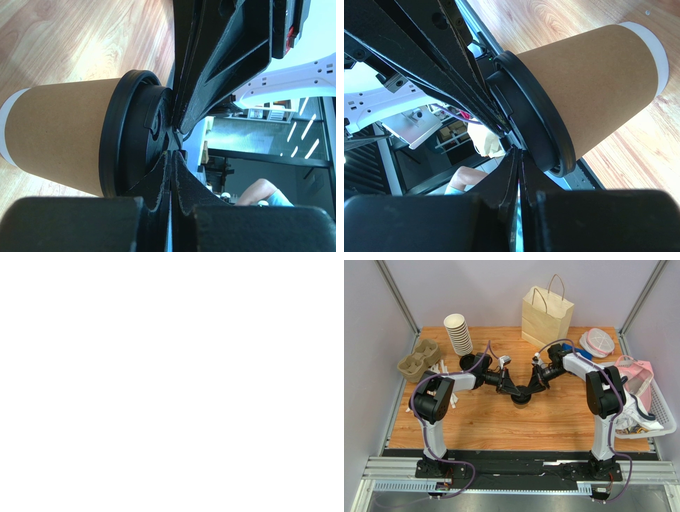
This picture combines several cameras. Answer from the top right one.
[request] How much distance lies between pixel <507, 123> and the cup located at <595, 89>, point to point? Report lengths in centimetres. Tell me briefly.
[reply] About 6.3 centimetres.
[request] is the camera less than 20 centimetres away from the cup located at <595, 89>
[reply] Yes
[request] Say the depth of pixel <409, 62>. Report lengths in centimetres. Tell me briefly.
[reply] 12.6 centimetres or so.
[request] How far does pixel <353, 159> lie from the point of view of this shot? Report lengths in centimetres. Tell me briefly.
[reply] 372.1 centimetres, roughly.
[request] What distance is pixel <602, 127> from the camera at? Report lengths in centimetres. Tell me briefly.
[reply] Around 12.8 centimetres.
